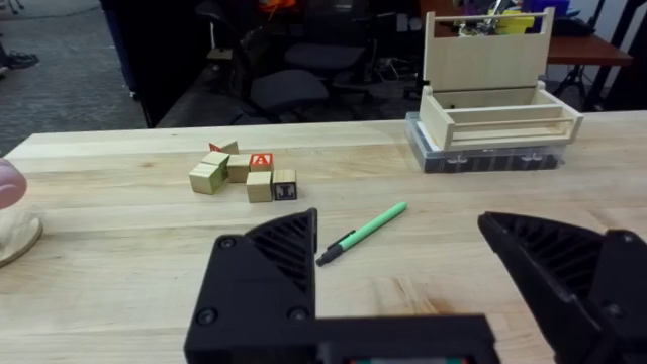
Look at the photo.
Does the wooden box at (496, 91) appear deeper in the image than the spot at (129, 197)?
yes
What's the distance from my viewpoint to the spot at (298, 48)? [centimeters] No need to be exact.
228 centimeters.
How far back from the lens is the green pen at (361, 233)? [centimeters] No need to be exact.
It's roughly 40 centimeters from the lens.
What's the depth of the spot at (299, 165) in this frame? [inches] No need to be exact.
Around 20 inches.
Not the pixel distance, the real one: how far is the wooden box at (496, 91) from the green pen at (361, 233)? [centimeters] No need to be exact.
Somewhere around 34 centimeters.
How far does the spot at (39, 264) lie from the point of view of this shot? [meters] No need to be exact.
Somewhere near 0.38 meters.
